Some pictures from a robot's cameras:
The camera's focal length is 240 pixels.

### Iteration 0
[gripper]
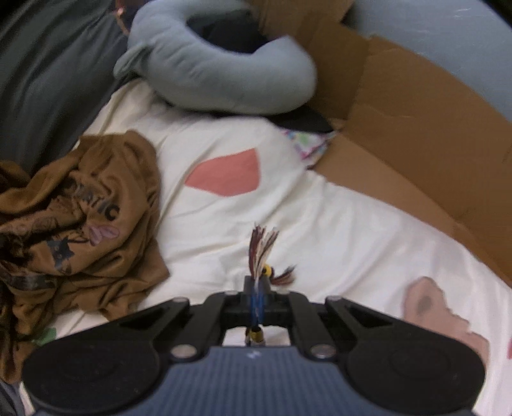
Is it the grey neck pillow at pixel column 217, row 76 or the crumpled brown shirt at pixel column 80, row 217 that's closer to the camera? The crumpled brown shirt sits closer.
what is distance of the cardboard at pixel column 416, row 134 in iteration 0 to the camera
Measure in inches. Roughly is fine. About 12 inches.
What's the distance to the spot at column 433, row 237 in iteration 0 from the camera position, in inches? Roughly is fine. I'd say 10 inches.

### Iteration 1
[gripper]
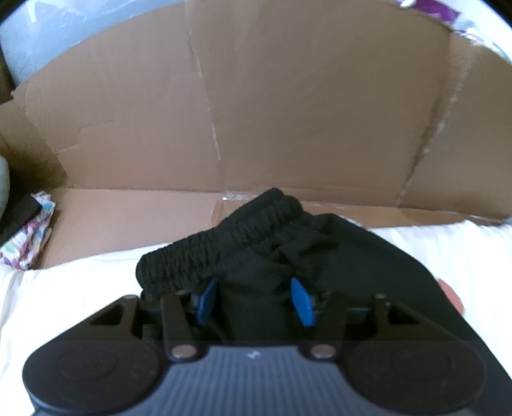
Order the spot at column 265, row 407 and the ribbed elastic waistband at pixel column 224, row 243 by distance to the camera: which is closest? The spot at column 265, row 407.
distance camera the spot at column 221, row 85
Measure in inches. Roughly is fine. Looks like 6 inches.

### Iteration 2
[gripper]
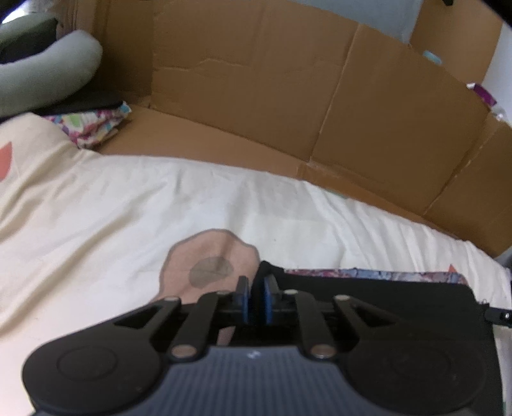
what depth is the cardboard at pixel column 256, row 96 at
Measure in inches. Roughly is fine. That's 11 inches.
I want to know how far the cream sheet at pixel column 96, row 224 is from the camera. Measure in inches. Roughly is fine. Roughly 7 inches.
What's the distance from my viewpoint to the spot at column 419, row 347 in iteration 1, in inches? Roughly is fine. Somewhere near 2 inches.
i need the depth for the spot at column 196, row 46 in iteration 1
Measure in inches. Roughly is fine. I'd say 5 inches.
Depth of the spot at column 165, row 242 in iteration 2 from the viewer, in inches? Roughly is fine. 7 inches, roughly.
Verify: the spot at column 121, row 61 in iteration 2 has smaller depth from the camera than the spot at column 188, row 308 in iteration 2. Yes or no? no
